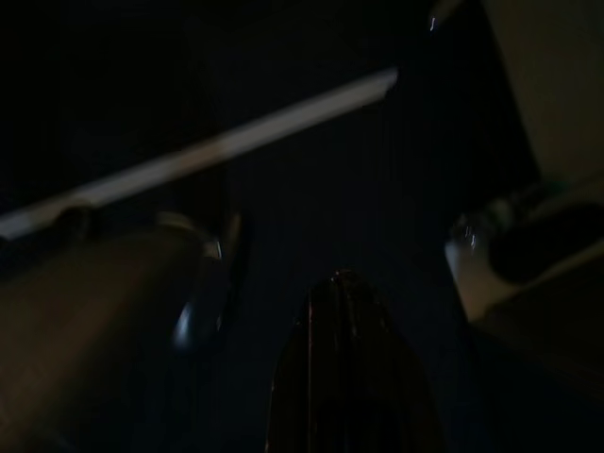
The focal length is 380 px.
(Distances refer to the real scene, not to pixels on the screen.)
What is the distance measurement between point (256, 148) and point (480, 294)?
1.578 feet

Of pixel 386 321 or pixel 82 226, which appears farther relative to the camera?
pixel 82 226

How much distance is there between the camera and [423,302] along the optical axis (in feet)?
2.21

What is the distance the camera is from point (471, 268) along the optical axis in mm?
681

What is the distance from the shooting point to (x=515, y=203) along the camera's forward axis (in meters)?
0.65

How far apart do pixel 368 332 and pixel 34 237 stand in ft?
2.35

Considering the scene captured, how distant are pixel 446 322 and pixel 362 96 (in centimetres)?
42.9

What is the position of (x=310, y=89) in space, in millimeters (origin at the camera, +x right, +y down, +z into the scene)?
(16, -226, 650)

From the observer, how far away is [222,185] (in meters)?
0.64

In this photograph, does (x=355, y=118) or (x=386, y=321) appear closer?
(x=386, y=321)

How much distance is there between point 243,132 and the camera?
643mm

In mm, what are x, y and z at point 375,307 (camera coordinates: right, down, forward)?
(17, 20, 85)

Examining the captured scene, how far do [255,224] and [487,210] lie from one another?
1.334ft

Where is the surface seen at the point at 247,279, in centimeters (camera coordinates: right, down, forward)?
(-8.9, 10.0, 63.9)

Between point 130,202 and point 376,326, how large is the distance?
24.75 inches

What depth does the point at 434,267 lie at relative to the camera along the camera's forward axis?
0.67 metres

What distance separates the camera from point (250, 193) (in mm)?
645

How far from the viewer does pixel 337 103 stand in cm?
65.2

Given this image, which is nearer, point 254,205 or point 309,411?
point 309,411

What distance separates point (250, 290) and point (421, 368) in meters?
0.58

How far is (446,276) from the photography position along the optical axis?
67.6cm
